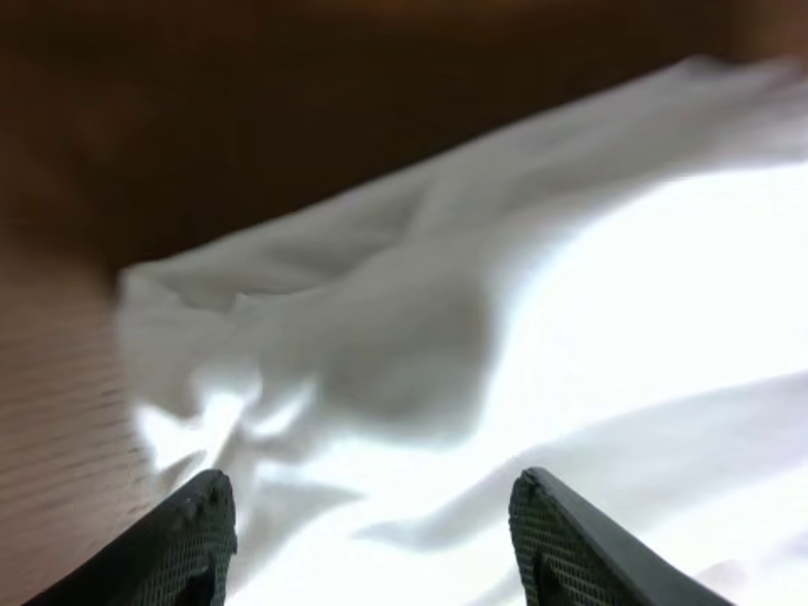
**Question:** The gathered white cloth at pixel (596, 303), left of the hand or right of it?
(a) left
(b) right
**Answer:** b

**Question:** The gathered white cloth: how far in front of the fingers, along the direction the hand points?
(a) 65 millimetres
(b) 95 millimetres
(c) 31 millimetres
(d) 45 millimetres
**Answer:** b

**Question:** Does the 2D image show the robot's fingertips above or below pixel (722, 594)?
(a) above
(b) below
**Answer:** a

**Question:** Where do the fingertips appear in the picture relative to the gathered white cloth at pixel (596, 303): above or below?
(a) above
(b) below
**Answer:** b

